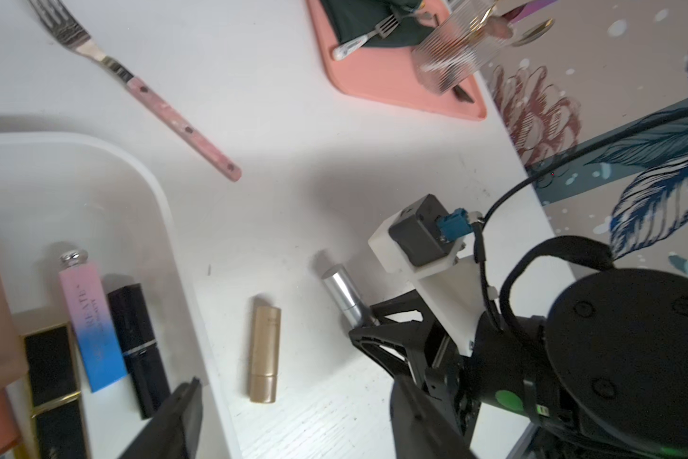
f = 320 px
The forward offset of the fork @ [54, 15] from the gripper's fingertips along the gripper's pointing direction is 227 millimetres.
The lateral and vertical move bringing the gripper in line with the fork @ [54, 15] is 190 millimetres to the left and 104 millimetres up.
